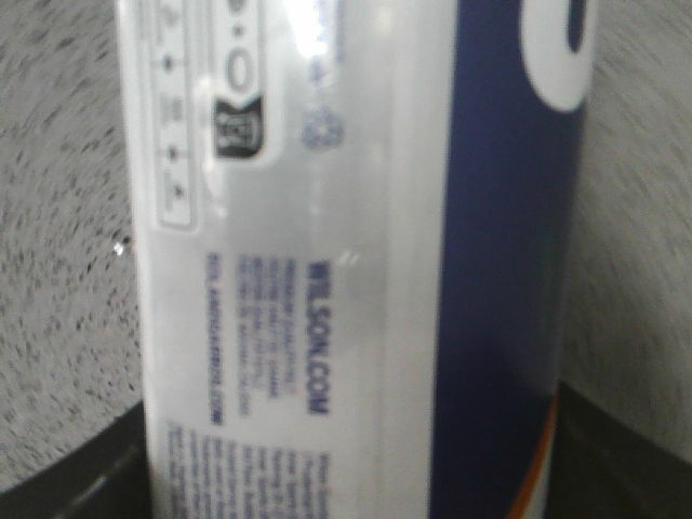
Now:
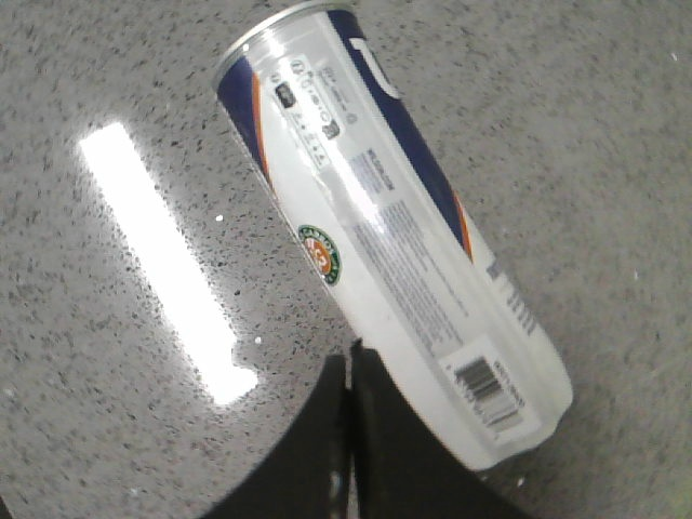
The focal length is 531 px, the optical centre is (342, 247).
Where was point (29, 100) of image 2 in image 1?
out of view
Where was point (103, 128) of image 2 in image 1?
out of view
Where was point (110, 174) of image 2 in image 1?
out of view
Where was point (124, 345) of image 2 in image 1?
out of view
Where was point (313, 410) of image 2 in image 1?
on the gripper
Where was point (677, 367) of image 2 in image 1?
out of view
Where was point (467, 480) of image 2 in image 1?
on the gripper
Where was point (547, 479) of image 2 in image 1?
out of view
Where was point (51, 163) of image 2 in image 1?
out of view
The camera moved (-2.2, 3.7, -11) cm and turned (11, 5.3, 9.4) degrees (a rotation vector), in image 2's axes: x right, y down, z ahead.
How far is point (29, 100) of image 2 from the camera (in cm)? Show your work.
In image 1: out of view, so can't triangulate
Depth by eye ~ 27.8 cm
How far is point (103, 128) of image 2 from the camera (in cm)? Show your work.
In image 1: out of view, so can't triangulate
Depth by eye ~ 28.0 cm
